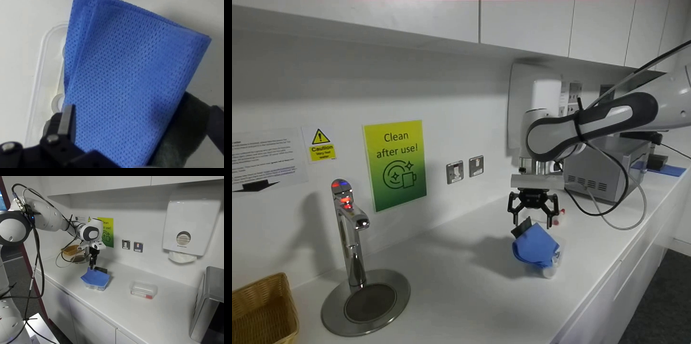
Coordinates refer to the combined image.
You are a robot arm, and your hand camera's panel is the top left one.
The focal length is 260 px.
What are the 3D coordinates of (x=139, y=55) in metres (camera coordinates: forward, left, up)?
(0.228, -0.023, 0.025)

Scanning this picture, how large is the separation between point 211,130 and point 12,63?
0.754 feet

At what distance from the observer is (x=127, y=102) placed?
0.234 m

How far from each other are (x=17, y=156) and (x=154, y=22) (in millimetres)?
159

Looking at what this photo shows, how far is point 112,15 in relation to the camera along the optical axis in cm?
22.0

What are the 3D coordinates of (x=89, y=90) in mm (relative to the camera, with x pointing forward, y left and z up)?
(256, 23, -7)

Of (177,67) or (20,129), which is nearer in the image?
(177,67)

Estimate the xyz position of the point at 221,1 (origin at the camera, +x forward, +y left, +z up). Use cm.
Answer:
(29.5, -12.0, 9.1)

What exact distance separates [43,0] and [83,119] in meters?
0.141

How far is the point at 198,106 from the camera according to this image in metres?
0.200

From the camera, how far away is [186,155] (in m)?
0.194

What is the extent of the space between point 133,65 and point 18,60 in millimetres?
146

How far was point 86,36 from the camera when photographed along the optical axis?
23.0 centimetres

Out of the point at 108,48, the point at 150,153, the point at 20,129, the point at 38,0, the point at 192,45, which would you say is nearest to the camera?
the point at 192,45

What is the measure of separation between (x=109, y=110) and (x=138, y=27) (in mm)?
81

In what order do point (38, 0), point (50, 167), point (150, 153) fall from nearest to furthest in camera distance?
point (50, 167) < point (150, 153) < point (38, 0)

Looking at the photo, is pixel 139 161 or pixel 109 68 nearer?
pixel 139 161

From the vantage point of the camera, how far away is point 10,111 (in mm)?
311

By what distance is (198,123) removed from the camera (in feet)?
0.646

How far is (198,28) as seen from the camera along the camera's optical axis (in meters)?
0.299

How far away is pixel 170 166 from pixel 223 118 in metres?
0.066

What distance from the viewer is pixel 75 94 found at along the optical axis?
0.866 ft
